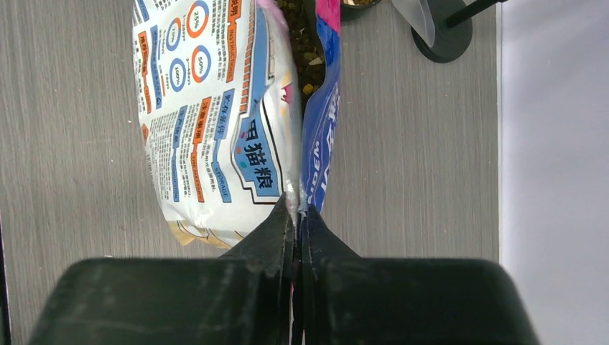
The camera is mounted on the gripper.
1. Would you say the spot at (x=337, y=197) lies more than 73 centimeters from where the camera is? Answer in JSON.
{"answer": false}
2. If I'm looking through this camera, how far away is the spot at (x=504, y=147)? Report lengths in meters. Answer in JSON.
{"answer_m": 0.552}
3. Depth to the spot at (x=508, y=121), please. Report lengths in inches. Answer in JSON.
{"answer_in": 21.6}
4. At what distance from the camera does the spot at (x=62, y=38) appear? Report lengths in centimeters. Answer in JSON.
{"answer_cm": 33.8}
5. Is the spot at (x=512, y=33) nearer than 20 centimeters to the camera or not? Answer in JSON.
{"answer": false}
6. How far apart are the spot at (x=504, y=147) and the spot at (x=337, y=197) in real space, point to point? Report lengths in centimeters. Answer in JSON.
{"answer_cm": 33.6}
